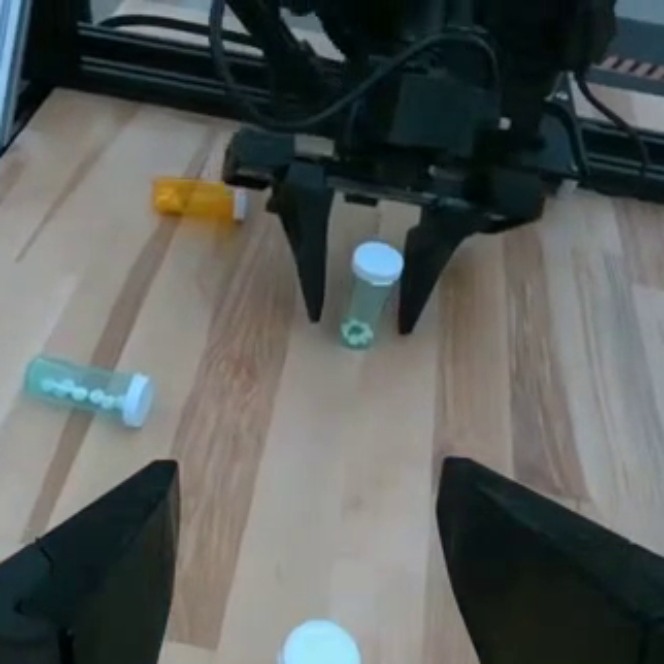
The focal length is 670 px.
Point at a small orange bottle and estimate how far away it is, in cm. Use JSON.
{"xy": [188, 196], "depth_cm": 44.8}
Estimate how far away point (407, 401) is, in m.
0.37
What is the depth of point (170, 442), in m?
0.34
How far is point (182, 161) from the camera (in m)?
0.49
